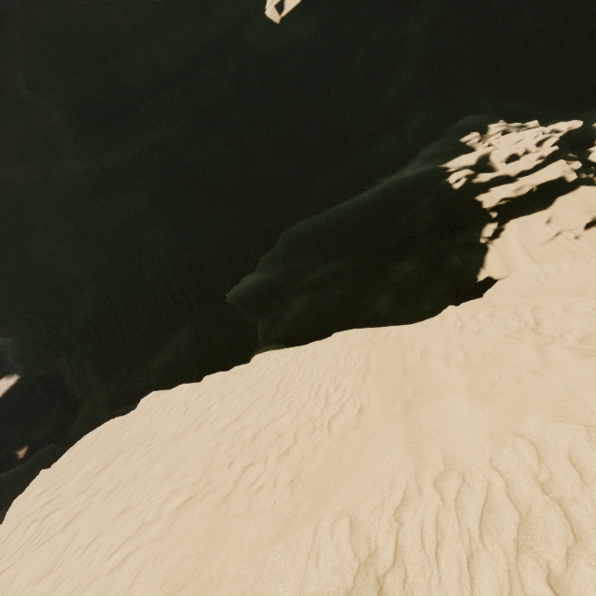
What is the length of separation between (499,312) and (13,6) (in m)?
30.7

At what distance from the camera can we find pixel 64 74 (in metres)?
18.6

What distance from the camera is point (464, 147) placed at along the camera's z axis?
15.6 metres

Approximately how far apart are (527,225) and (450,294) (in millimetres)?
4061

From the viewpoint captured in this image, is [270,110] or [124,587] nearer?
[124,587]

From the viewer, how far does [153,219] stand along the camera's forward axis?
75.2 feet

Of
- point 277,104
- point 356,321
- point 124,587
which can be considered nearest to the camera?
point 124,587

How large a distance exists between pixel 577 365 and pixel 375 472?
2.09 m

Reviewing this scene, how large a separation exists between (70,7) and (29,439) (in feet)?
123

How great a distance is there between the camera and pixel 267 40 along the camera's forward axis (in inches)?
766

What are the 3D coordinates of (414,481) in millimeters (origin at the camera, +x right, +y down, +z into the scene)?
(937, 1474, 2389)

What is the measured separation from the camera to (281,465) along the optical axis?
6078 mm

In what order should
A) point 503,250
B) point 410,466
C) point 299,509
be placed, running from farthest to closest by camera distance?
point 503,250 → point 299,509 → point 410,466

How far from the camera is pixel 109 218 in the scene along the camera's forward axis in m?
22.7

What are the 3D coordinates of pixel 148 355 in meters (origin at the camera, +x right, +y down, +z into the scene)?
(-12.14, 4.65, 24.20)

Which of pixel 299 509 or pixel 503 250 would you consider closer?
pixel 299 509

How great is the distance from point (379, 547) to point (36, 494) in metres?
10.5

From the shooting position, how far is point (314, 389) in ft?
27.0

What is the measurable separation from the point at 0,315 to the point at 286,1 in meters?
31.8

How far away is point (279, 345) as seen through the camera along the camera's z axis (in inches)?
578

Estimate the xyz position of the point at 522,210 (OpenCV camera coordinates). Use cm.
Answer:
(985, -381, 1305)

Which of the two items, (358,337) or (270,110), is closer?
(358,337)

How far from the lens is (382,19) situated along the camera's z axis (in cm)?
1722
